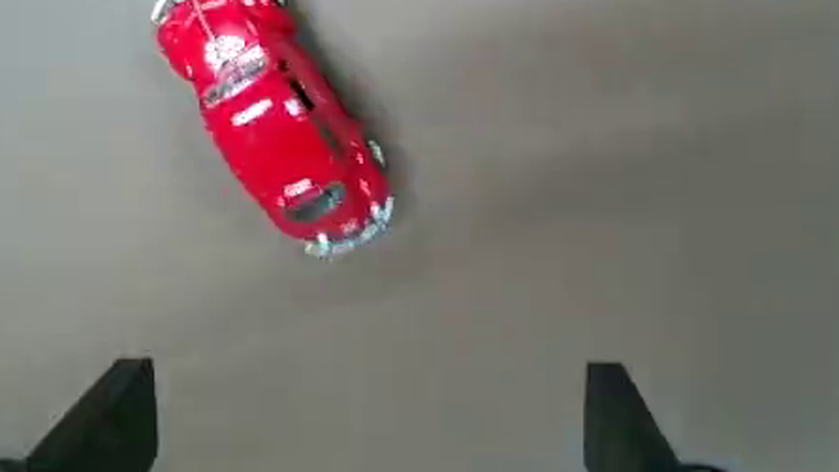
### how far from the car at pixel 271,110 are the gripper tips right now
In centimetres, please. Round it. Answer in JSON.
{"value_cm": 12}

